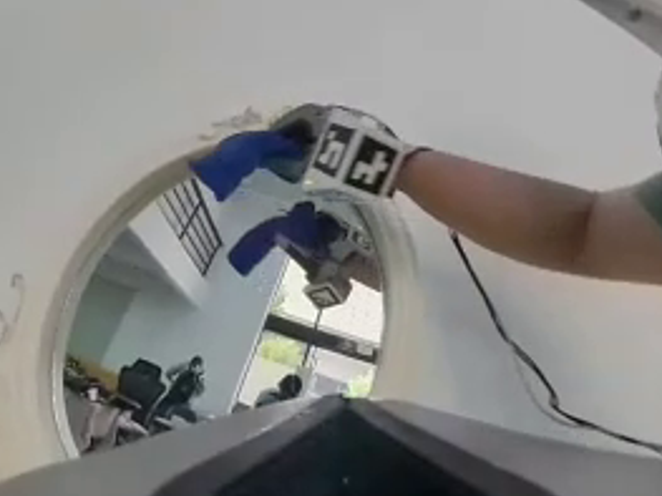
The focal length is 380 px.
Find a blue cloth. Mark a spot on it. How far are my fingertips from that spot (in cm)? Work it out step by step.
Where the fingertips would meet: at (365, 383), depth ≈ 11.0 cm
Blue cloth: at (250, 152), depth ≈ 44.9 cm
Ahead = object depth − fingertip depth = 44.9 − 11.0 = 33.9 cm
Right of the fingertips ≈ -11.5 cm
Down from the fingertips ≈ -12.2 cm
Total distance = √(ahead² + right² + down²) = √(33.9² + (-11.5)² + (-12.2)²) = 37.8 cm
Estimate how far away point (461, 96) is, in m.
0.768
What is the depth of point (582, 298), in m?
0.559
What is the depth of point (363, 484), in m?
0.095
